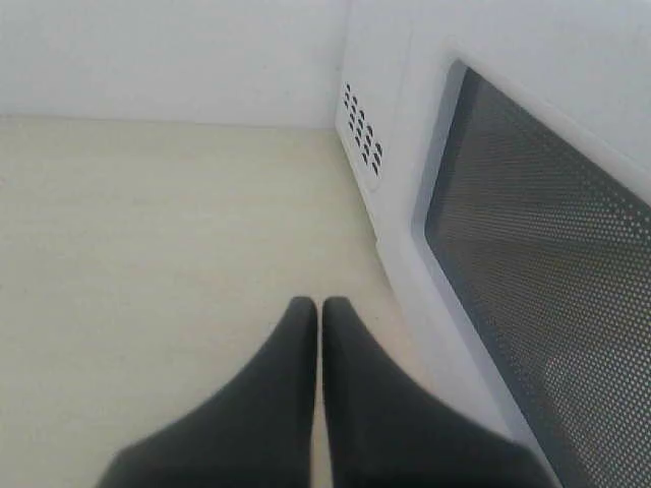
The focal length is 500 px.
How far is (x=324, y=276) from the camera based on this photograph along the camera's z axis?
1.356ft

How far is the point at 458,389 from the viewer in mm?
304

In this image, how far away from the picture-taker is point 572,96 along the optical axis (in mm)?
193

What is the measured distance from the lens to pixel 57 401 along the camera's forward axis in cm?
29.5

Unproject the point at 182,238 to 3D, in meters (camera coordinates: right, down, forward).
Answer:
(-0.122, 0.015, 0.435)

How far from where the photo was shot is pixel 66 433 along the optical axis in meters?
0.279

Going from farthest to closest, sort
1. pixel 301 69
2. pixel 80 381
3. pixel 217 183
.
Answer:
1. pixel 301 69
2. pixel 217 183
3. pixel 80 381

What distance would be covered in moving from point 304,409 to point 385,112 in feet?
1.253

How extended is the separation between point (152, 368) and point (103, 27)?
1.291ft

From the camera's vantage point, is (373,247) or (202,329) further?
(373,247)

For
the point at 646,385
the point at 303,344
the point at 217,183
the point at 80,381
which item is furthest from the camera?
the point at 217,183

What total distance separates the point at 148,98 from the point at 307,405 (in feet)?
1.930

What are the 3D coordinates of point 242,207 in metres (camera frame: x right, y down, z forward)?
(-0.078, -0.013, 0.485)

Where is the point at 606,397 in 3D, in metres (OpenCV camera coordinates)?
(0.105, 0.065, 0.188)

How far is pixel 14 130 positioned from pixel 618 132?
23.51 inches

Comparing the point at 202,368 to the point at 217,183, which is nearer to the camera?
the point at 202,368

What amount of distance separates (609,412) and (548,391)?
0.034 metres

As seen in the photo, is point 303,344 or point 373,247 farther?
point 373,247

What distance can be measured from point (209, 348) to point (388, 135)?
8.72 inches

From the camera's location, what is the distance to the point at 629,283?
0.180 m

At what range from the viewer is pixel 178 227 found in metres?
0.448

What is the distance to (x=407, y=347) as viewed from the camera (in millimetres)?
358

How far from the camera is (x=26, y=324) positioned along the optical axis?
339mm
